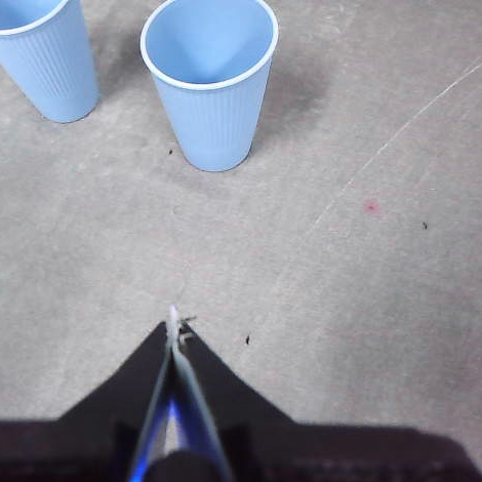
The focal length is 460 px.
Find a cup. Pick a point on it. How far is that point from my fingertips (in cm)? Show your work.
Where the fingertips would meet: pixel (173, 333), depth ≈ 13.4 cm
Cup: pixel (205, 48), depth ≈ 31.9 cm
Forward = object depth − fingertip depth = 31.9 − 13.4 = 18.5 cm
Right of the fingertips ≈ 2.2 cm
Down from the fingertips ≈ -16.1 cm
Distance = √(forward² + right² + down²) = √(18.5² + 2.2² + (-16.1)²) = 24.6 cm
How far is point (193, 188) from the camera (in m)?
0.362
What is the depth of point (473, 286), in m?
0.304
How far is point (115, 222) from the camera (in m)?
0.359
